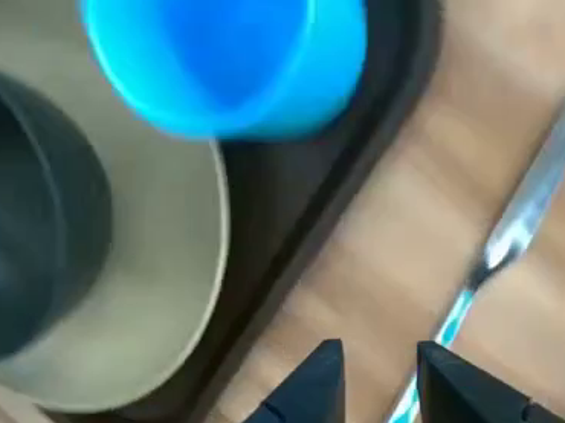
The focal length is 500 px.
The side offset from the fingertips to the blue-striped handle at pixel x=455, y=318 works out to two inches right.
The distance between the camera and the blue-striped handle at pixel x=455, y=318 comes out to ten inches.
